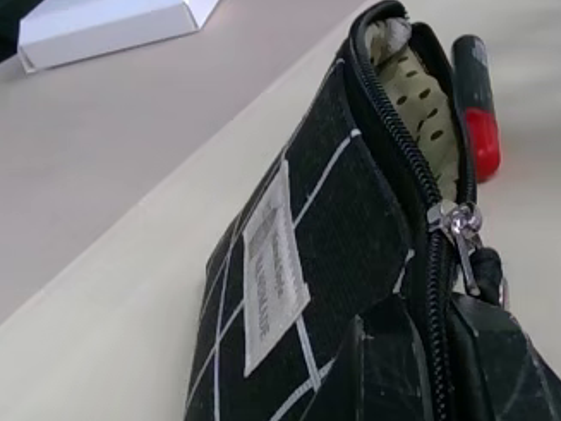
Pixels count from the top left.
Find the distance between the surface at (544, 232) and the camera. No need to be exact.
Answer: 23 cm
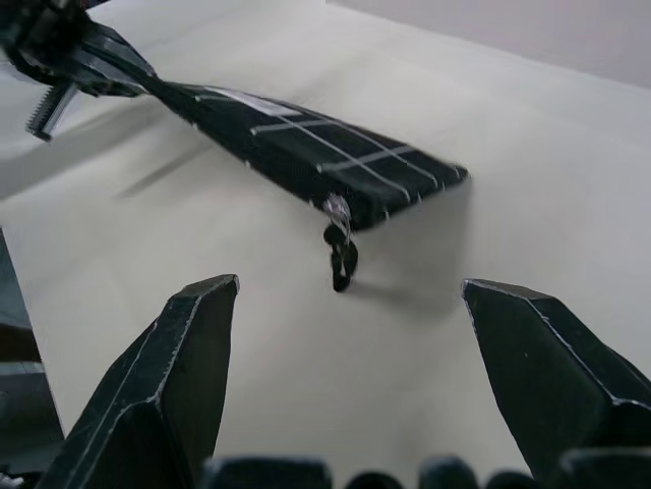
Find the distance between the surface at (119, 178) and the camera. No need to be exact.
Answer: 31 cm
